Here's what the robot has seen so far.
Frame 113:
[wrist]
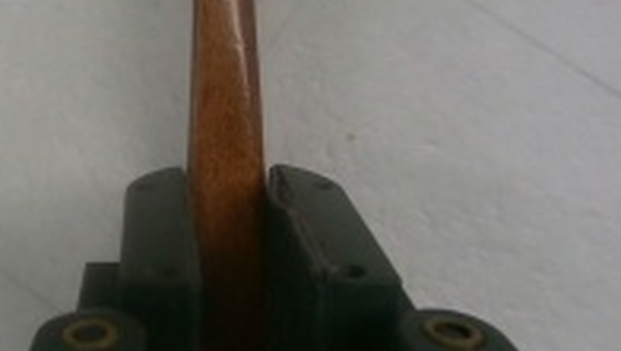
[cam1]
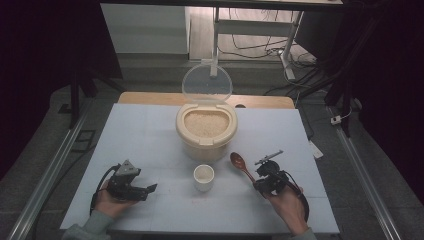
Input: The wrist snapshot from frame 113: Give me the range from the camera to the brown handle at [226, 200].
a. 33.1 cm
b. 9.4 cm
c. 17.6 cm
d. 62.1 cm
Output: b. 9.4 cm
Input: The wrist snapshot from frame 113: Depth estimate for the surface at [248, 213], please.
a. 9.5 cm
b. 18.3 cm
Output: a. 9.5 cm
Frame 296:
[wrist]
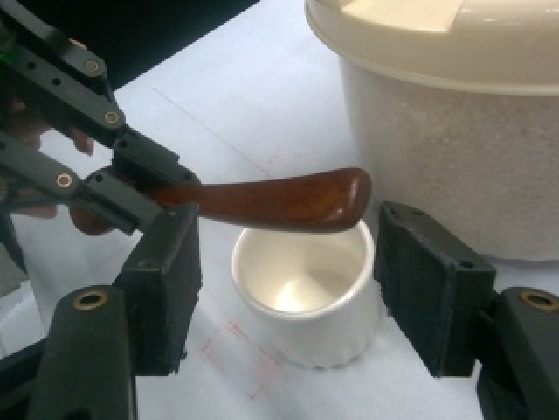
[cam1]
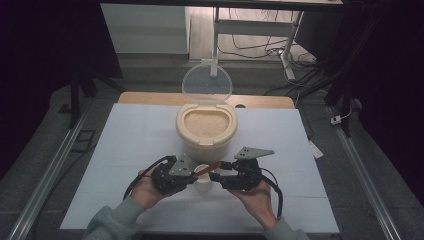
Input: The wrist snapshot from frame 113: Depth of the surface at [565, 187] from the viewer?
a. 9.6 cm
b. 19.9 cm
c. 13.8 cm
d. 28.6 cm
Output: c. 13.8 cm
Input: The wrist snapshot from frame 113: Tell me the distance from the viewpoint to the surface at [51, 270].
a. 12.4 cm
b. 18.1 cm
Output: a. 12.4 cm
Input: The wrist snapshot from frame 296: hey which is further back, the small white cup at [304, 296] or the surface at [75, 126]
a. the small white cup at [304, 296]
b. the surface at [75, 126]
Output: a. the small white cup at [304, 296]
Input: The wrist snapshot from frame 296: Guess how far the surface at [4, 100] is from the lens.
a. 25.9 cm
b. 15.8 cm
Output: b. 15.8 cm
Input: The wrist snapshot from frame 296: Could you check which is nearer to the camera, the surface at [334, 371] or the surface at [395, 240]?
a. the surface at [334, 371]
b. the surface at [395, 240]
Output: b. the surface at [395, 240]
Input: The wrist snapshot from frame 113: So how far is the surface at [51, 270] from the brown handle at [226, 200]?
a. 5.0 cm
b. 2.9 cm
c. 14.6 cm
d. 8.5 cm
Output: a. 5.0 cm
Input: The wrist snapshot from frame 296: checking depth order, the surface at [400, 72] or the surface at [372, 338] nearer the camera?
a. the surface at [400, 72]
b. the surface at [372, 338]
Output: a. the surface at [400, 72]
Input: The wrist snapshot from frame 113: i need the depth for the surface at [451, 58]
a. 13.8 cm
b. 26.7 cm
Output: a. 13.8 cm
